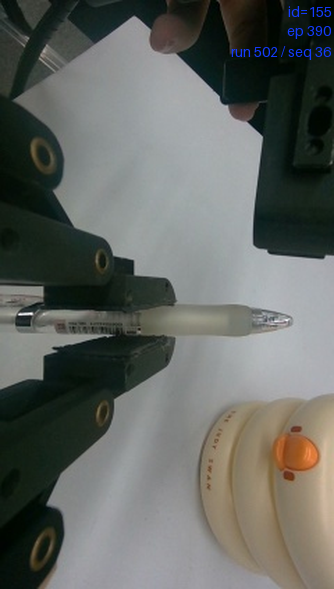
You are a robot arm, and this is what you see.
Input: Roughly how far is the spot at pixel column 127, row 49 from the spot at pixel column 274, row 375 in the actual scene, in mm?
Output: Close to 379 millimeters.
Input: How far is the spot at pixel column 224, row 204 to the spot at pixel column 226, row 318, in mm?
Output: Looks like 261 millimeters.
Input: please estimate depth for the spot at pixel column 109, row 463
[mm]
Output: About 181 millimeters from the camera.
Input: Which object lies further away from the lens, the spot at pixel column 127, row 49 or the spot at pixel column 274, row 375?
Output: Farther: the spot at pixel column 127, row 49
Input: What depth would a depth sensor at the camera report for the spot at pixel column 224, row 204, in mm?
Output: It's about 323 millimeters away.
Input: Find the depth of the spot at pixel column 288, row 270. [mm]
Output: 341 millimeters from the camera.
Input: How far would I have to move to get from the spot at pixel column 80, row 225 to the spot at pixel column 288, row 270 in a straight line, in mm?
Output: About 234 millimeters.
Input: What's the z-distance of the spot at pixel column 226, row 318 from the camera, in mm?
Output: It's roughly 87 millimeters from the lens.
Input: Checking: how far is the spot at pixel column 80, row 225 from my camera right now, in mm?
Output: Roughly 228 millimeters.
